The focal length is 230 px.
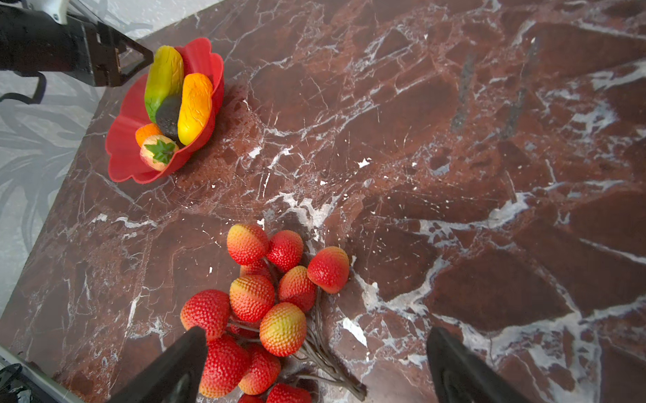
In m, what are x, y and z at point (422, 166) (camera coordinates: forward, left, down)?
(0.238, -0.099, -0.033)

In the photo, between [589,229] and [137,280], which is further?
[137,280]

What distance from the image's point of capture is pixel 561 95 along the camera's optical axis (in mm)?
215

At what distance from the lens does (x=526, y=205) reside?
0.20m

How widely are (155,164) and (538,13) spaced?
0.48 metres

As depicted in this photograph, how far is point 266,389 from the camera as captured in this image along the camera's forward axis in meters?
0.21

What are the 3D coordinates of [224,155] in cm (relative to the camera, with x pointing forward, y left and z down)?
(34.7, 14.9, -6.5)

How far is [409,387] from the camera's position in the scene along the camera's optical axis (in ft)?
0.61

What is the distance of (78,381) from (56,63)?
1.293 ft

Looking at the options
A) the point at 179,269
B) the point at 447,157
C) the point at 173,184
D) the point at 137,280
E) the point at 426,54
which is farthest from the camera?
the point at 173,184

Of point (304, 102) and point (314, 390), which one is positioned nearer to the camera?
point (314, 390)

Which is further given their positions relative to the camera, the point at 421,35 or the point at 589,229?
the point at 421,35

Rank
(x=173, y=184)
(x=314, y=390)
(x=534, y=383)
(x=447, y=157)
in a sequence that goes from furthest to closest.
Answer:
(x=173, y=184) → (x=447, y=157) → (x=314, y=390) → (x=534, y=383)

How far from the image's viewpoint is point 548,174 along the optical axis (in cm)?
20.0

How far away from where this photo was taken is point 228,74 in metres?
0.41

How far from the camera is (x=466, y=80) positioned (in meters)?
0.25

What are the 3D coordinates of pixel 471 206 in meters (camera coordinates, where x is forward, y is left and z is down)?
(0.211, -0.131, 0.004)

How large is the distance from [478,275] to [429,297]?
4.2 centimetres

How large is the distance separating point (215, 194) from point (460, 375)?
0.33m

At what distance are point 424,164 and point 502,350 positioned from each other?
0.15 m

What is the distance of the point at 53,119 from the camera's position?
565 millimetres

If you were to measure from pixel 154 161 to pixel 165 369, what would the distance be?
0.33 metres

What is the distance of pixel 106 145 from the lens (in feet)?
1.26
